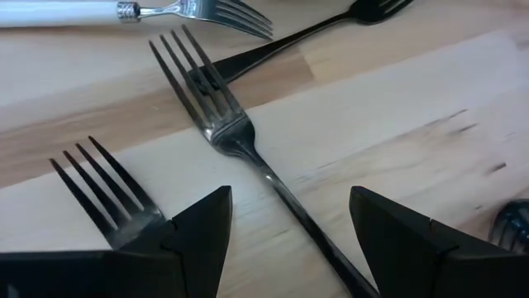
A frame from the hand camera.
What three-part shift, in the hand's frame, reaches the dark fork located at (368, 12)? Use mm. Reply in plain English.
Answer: Relative to the jaws and in their own frame, the dark fork located at (368, 12) is 57 mm right, 82 mm up and 103 mm forward.
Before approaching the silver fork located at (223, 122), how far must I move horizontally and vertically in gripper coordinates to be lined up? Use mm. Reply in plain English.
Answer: In gripper coordinates, pointing the fingers straight at the silver fork located at (223, 122) calls for a shift of 33 mm left and 22 mm up.
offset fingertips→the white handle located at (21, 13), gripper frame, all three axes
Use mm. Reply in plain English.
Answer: Seen from the gripper's frame, the fingertips reach the white handle located at (21, 13) by moving 139 mm left, 76 mm up and 58 mm forward.
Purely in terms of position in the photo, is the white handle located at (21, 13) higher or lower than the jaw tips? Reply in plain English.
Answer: The white handle located at (21, 13) is higher in the photo.
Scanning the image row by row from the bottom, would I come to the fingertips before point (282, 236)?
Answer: No.
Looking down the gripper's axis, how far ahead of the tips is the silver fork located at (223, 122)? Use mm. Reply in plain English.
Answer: In the pointing direction, the distance still to close between the jaws and the silver fork located at (223, 122) is 37 mm.
